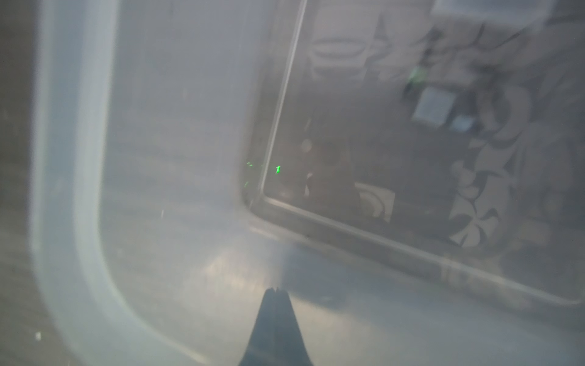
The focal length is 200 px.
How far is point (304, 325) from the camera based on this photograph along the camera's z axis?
136 millimetres

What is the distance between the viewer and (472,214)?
0.366 feet

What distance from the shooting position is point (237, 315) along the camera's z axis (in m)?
0.146

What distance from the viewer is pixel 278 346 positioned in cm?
7.1

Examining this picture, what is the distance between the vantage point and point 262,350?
70 millimetres
